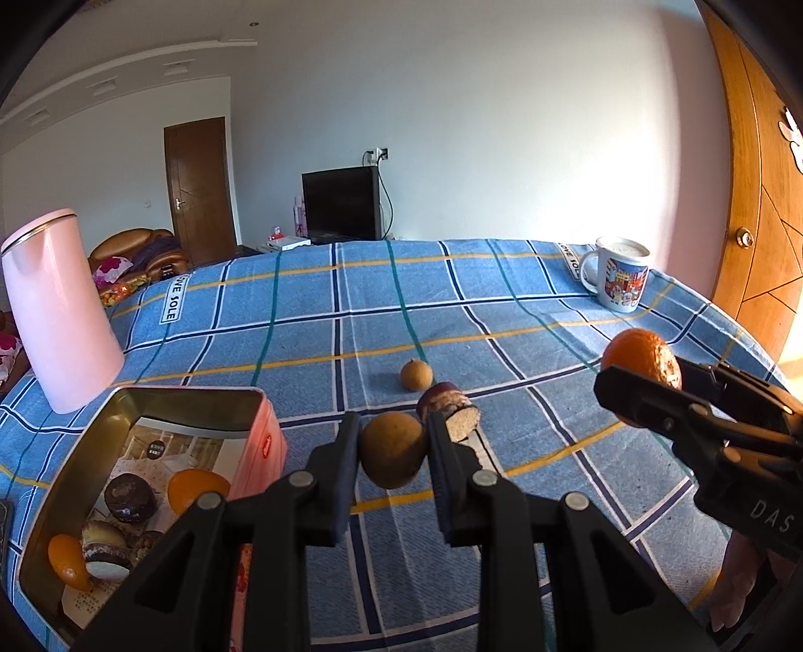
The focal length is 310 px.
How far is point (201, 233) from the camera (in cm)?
338.7
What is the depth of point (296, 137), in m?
2.024
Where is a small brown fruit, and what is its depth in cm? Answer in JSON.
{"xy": [416, 374], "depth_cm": 23.5}
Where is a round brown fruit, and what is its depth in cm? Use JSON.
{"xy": [394, 444], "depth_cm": 10.1}
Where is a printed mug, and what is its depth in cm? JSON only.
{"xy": [623, 261], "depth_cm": 32.5}
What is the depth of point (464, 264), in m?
0.406
